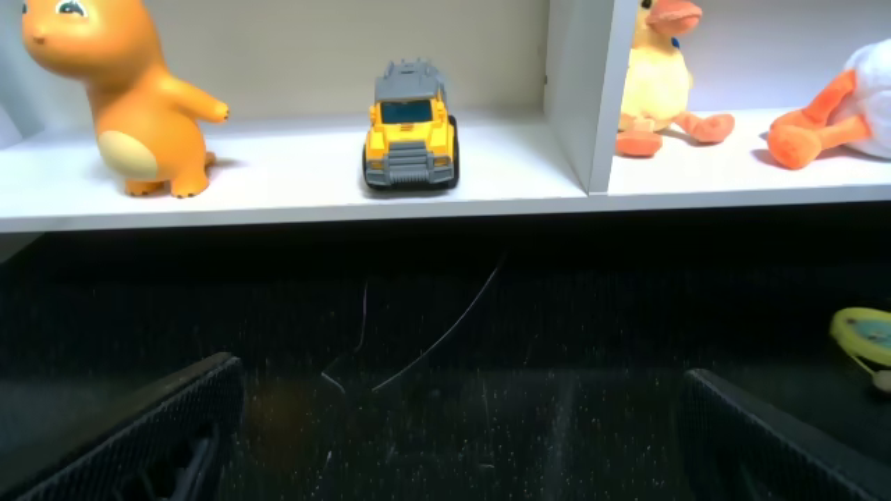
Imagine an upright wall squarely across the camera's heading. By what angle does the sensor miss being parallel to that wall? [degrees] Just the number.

35

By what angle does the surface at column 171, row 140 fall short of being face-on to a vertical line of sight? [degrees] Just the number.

89

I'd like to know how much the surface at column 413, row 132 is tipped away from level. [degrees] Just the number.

19

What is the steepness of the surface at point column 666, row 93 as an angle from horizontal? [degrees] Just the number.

69

